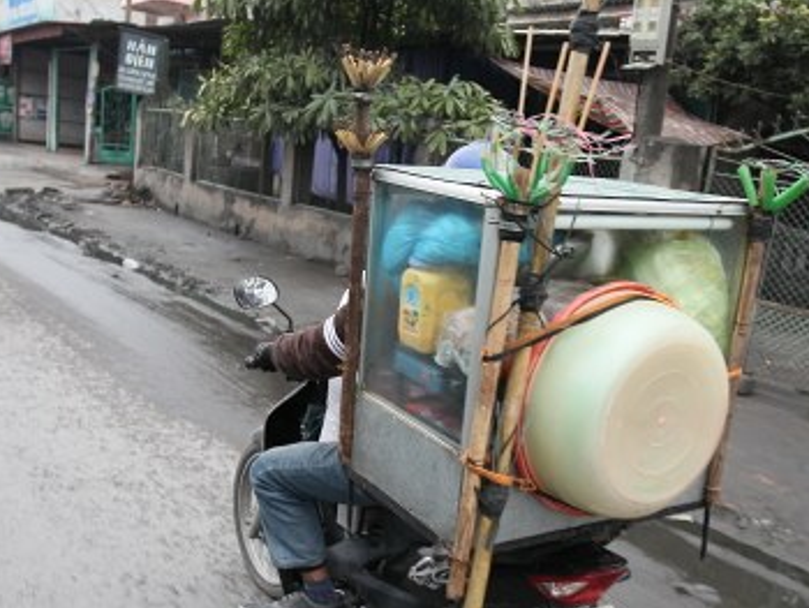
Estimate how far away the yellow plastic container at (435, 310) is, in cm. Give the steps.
Edges: (429, 265), (429, 354)
Real size ≈ 22.7 cm
Size in the image = 354 − 265 = 89 px
Focal length ≈ 1050 px
Distance = focal length × real size ÷ size in the image = 1050 × 22.7 ÷ 89 = 267.8 cm
